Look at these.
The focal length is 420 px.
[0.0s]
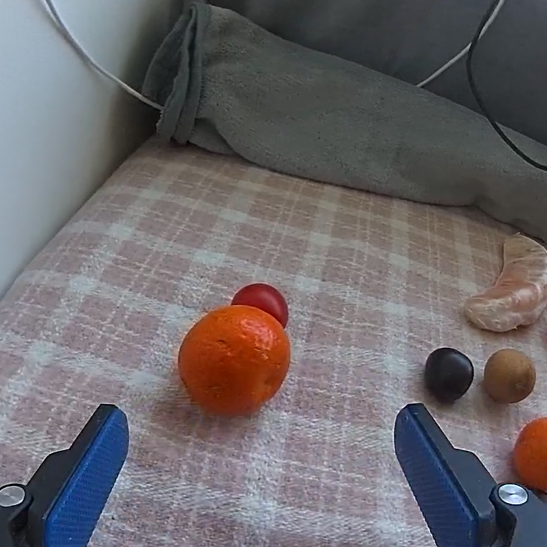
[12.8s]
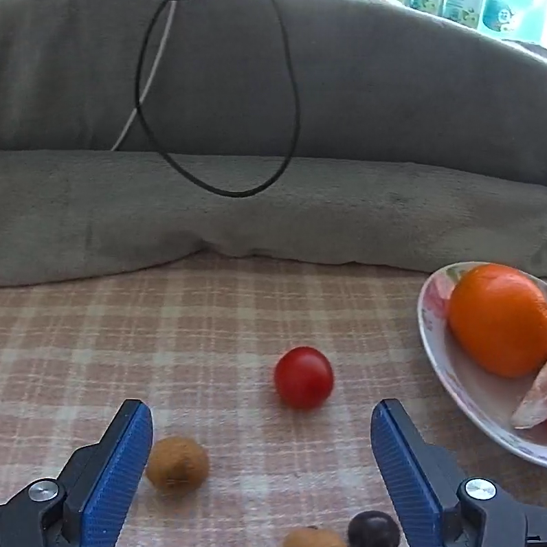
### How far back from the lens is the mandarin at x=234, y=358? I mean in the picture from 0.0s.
13.6 cm

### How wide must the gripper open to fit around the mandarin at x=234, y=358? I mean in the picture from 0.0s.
3.9 cm

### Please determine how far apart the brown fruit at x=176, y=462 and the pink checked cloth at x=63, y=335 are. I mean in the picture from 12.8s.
12.0 cm

